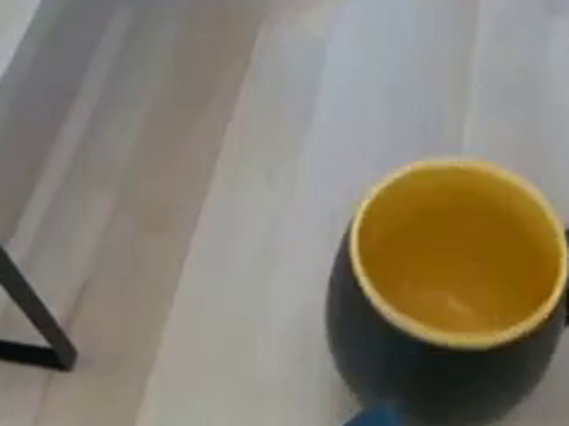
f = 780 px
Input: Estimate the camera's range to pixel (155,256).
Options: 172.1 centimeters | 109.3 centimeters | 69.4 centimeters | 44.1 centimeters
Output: 44.1 centimeters
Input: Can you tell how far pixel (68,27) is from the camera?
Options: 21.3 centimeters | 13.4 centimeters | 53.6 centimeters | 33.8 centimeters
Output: 53.6 centimeters
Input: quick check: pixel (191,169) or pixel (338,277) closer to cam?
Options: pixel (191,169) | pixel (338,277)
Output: pixel (338,277)
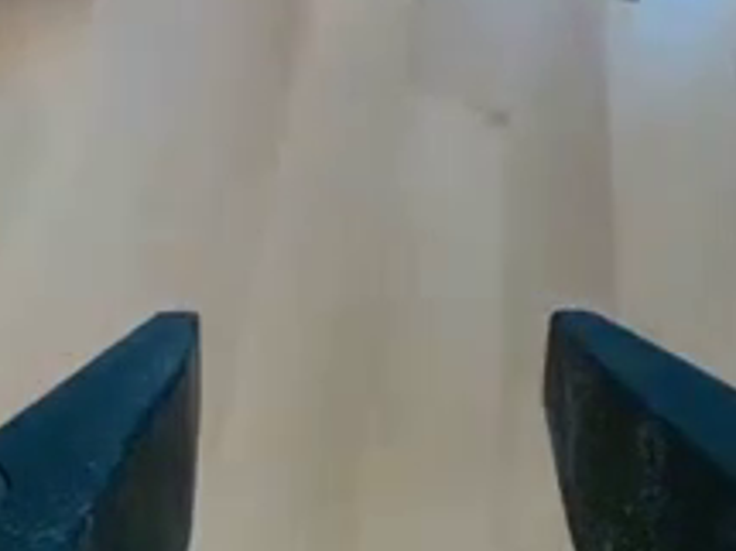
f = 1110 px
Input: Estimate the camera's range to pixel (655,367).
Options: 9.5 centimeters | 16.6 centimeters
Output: 9.5 centimeters
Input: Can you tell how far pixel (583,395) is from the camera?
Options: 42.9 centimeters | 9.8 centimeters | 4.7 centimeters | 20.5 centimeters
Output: 9.8 centimeters
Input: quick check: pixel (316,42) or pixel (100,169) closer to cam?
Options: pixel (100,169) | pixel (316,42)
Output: pixel (100,169)
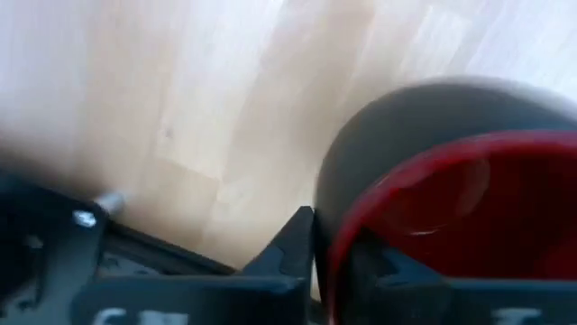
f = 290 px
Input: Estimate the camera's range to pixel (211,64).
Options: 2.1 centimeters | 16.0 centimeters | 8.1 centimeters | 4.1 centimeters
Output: 16.0 centimeters
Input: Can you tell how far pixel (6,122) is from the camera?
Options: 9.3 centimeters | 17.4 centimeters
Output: 17.4 centimeters
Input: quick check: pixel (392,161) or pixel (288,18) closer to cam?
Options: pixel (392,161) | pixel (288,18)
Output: pixel (392,161)
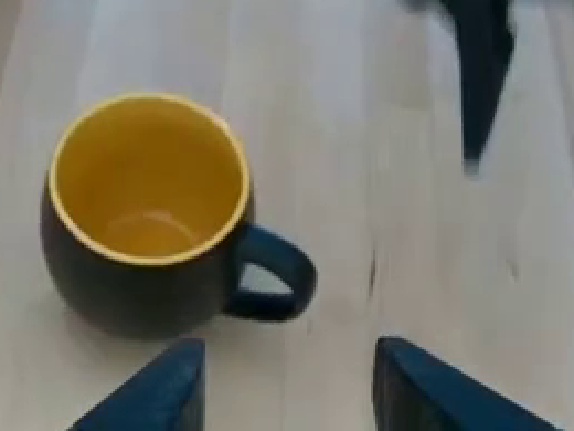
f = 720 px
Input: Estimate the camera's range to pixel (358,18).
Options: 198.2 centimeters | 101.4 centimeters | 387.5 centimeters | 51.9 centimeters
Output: 51.9 centimeters
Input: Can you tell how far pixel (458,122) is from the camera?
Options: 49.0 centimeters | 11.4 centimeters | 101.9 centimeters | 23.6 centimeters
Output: 49.0 centimeters
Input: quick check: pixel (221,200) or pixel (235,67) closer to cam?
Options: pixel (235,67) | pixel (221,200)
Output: pixel (221,200)
